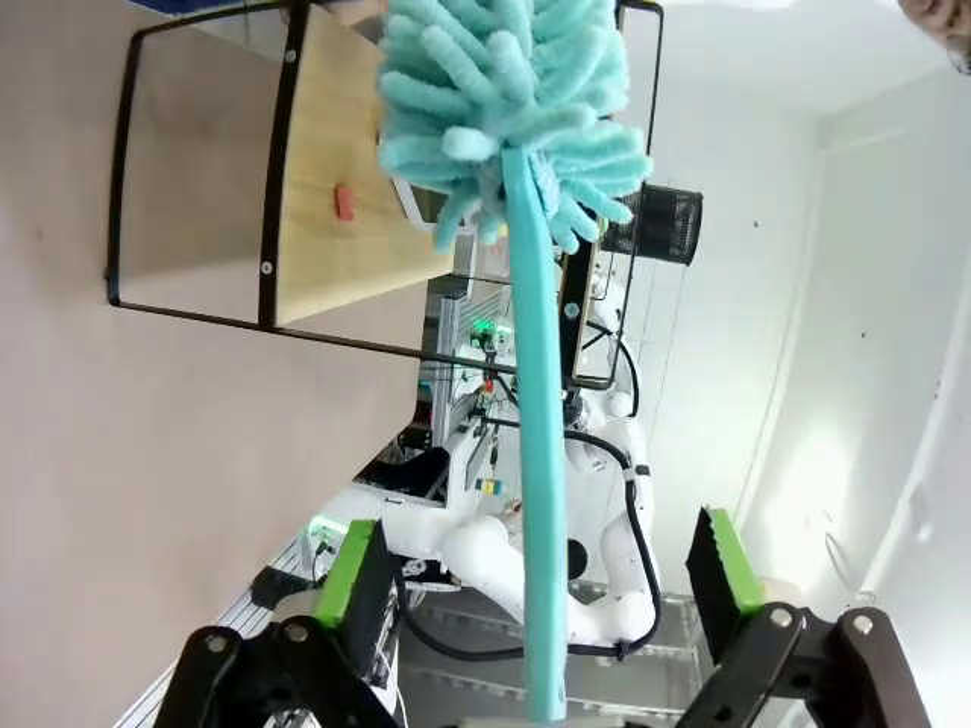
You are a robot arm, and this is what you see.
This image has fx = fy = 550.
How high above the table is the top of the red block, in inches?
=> 6.5 inches.
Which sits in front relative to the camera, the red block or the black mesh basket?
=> The red block.
